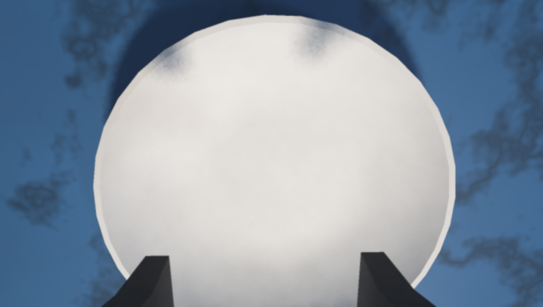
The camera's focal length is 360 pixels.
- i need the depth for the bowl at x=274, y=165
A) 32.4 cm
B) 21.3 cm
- B)
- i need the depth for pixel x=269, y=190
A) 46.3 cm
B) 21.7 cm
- B)
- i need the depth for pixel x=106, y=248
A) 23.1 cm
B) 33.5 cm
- A)
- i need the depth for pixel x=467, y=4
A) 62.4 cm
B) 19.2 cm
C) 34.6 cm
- B)
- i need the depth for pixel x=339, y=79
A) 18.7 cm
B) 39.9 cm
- A)
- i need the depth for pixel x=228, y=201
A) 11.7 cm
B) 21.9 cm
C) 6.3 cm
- B)
